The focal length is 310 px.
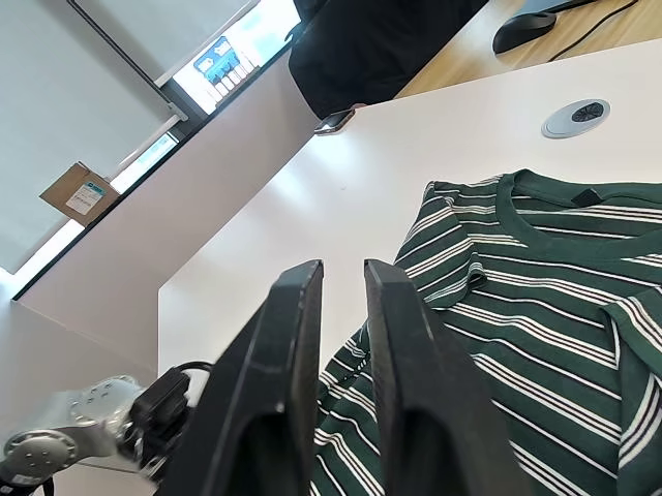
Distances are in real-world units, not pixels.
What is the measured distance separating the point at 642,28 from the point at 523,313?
1.283ft

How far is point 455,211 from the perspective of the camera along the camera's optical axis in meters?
0.319

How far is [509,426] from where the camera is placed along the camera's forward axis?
184 mm

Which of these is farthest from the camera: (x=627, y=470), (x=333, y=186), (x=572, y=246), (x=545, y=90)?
(x=333, y=186)

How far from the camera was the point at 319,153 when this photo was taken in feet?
2.491

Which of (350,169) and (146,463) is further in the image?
(350,169)

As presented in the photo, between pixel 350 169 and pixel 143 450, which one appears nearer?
pixel 143 450

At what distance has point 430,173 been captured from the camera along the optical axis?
15.87 inches

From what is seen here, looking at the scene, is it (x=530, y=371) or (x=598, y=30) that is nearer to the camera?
(x=530, y=371)

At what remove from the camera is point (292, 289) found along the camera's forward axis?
7.7 cm

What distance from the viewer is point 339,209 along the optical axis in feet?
1.642

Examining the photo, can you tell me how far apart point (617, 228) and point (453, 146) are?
9.49 inches

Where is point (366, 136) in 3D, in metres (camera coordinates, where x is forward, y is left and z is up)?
(0.626, -0.062, 0.248)

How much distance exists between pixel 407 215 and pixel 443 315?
0.509ft

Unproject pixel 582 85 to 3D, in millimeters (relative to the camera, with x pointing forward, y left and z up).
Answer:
(328, -261, 186)

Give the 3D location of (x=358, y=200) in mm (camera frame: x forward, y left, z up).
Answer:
(478, -35, 92)

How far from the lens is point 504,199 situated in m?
0.287

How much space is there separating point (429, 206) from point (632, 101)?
0.194 meters

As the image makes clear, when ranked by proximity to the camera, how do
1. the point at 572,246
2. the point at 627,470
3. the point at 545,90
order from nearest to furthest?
1. the point at 627,470
2. the point at 572,246
3. the point at 545,90

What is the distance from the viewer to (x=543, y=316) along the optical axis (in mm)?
207

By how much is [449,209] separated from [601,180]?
0.117 m

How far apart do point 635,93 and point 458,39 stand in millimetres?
523

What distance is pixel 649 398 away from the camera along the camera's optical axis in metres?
0.152
